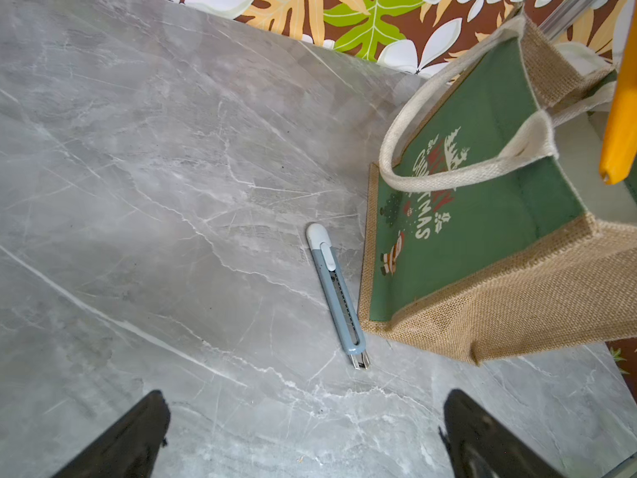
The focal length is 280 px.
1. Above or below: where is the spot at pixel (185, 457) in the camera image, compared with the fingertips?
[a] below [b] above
a
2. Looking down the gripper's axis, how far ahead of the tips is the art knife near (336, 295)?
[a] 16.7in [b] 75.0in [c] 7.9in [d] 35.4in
c
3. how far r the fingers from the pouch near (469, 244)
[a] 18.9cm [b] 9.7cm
a
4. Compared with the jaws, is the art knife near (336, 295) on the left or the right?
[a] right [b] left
a
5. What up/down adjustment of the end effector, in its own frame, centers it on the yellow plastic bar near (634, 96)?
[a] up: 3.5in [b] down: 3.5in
a
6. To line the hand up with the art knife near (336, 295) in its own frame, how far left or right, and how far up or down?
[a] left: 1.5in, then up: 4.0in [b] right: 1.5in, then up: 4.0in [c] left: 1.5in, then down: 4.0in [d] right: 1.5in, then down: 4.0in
d
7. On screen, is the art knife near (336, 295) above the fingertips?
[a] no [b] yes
b
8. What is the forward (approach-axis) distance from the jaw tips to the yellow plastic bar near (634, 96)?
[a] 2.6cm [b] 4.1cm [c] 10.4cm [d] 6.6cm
c
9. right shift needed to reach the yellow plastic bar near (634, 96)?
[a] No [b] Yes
b
